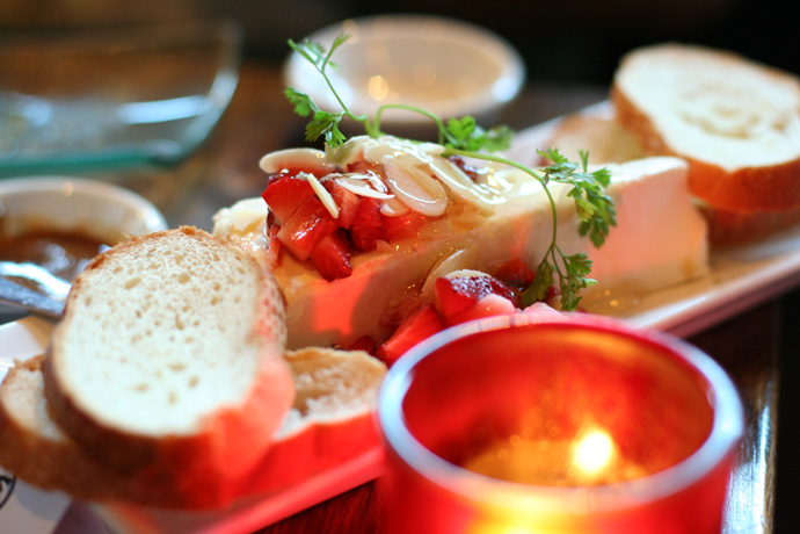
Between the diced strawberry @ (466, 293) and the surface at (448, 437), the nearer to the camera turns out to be the surface at (448, 437).
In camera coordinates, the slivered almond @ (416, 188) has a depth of 28.2 centimeters.
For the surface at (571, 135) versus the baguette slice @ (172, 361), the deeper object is the surface at (571, 135).
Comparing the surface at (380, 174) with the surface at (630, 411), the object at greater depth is the surface at (380, 174).
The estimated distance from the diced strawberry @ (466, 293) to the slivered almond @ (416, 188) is 3.1 centimeters.
